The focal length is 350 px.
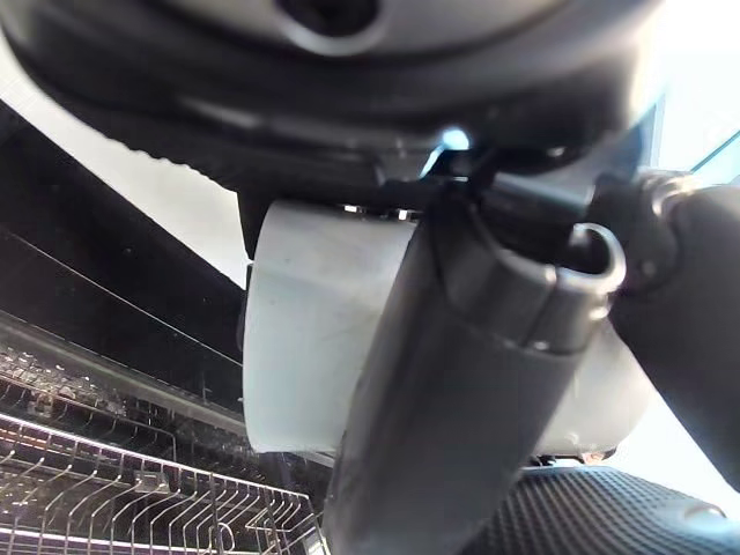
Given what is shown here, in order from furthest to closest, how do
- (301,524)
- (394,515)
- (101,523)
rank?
(301,524), (101,523), (394,515)

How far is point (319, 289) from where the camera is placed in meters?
0.080

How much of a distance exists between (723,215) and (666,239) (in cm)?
1.1

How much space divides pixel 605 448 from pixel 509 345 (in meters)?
0.071

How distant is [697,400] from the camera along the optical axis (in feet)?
0.244

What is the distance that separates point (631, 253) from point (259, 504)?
1.810ft

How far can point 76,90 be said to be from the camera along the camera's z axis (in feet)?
0.159

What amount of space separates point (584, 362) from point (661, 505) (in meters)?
0.034

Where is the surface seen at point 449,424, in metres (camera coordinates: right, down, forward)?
(0.011, 0.024, 0.061)

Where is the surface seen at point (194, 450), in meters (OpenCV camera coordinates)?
(-0.223, 0.188, 0.411)

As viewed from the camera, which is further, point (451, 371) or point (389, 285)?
point (389, 285)

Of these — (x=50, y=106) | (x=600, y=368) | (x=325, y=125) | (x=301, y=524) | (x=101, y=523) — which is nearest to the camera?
(x=325, y=125)

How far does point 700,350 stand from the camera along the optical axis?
7.4cm

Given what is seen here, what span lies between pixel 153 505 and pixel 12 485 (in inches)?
5.26

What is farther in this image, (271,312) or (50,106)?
(50,106)

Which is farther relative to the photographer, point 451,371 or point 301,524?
point 301,524

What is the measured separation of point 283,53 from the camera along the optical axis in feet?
0.141

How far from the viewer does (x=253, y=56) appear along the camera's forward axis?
43 mm

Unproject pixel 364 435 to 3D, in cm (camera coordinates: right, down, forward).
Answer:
(-0.4, 2.9, 7.0)

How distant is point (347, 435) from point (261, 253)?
0.046 metres

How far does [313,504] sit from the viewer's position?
544 mm

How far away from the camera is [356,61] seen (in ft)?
0.142

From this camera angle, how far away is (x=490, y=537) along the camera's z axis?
0.234 feet
